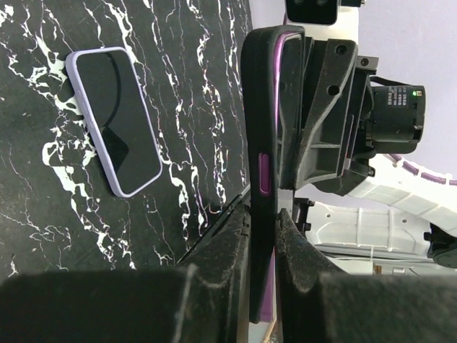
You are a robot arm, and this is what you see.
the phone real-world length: 15 centimetres
